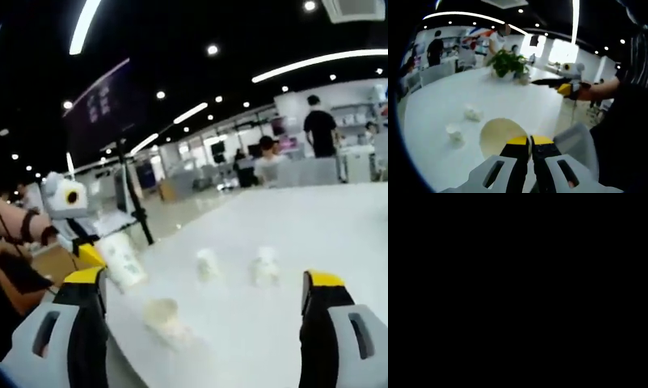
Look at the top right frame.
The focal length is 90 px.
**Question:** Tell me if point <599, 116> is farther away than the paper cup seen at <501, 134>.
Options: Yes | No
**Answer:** Yes

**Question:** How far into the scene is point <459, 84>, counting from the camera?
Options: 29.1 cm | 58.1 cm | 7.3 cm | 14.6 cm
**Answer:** 58.1 cm

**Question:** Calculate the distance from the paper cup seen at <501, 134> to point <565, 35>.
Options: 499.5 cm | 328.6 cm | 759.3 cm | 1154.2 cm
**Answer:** 499.5 cm

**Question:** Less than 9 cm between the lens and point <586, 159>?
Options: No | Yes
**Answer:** No

